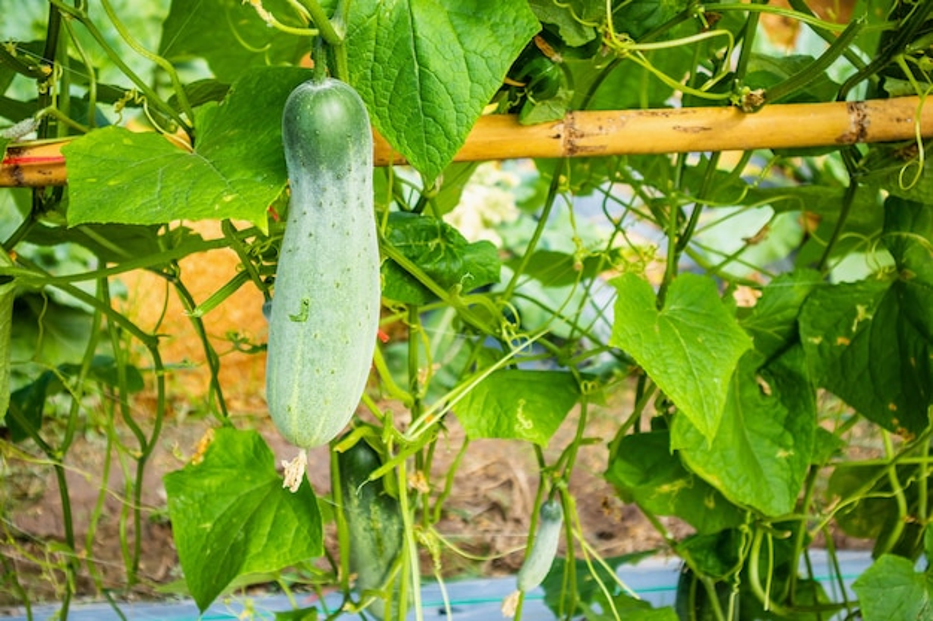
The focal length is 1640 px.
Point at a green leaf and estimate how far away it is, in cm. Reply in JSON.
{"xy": [182, 174], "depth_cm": 86.5}
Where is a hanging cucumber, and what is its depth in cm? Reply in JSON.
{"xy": [322, 265], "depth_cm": 80.5}
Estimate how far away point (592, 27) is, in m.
1.035
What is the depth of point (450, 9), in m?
0.901
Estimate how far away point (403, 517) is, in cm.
115.6
